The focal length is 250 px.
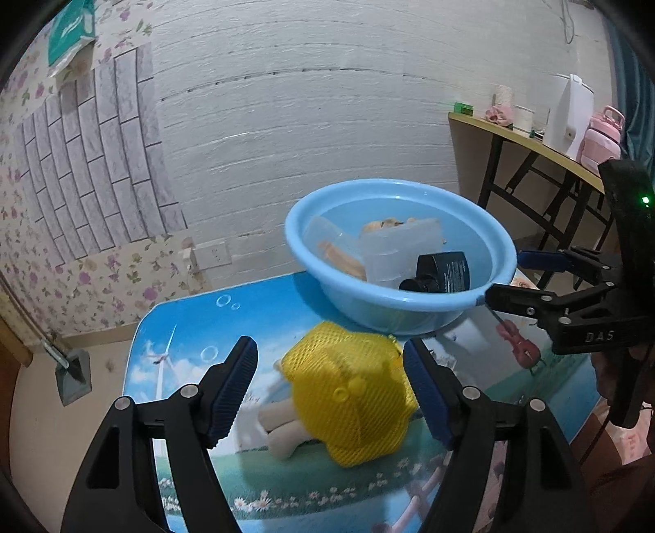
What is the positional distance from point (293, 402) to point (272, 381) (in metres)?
0.058

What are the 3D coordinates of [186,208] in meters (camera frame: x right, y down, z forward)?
(-0.418, -0.195, 0.634)

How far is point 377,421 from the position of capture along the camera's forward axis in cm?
14.3

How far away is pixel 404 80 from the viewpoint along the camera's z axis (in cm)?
55.5

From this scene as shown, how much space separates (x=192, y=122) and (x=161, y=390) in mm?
612

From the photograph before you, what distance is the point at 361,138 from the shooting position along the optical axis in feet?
2.162

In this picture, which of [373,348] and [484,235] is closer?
[373,348]

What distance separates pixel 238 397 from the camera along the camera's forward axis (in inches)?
3.36

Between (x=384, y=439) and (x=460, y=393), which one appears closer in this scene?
(x=460, y=393)

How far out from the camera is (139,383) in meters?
0.203

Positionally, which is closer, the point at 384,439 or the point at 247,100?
the point at 384,439

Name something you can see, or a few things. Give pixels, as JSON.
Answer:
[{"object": "yellow mesh hat", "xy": [348, 394]}]

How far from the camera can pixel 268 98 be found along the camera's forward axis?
51.5cm

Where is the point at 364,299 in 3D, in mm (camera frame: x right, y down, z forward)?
(25, 17, 174)

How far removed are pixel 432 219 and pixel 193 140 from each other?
24.16 inches

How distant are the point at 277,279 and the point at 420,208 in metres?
0.227

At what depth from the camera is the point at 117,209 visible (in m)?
0.543

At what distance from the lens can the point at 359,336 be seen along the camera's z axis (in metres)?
0.178
